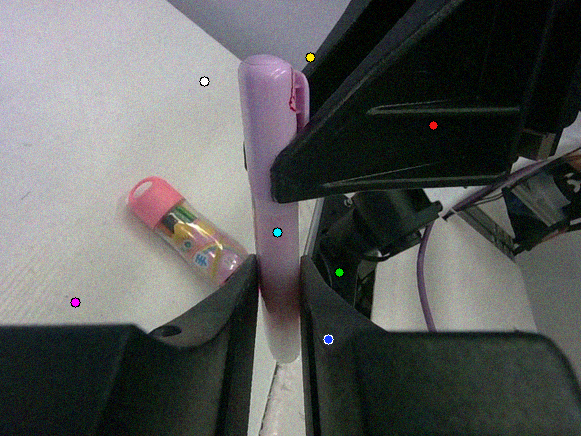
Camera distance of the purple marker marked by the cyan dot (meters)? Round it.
0.12 meters from the camera.
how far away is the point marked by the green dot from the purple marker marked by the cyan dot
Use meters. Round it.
0.35 meters
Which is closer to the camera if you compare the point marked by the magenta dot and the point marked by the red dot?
The point marked by the red dot, by the look of it.
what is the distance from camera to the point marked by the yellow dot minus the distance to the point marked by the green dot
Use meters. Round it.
by 0.15 meters
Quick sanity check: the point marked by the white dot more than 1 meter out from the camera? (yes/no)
no
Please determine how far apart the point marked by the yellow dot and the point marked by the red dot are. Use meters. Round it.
Approximately 0.55 meters.
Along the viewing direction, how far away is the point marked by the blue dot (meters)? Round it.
I'd estimate 0.07 meters.
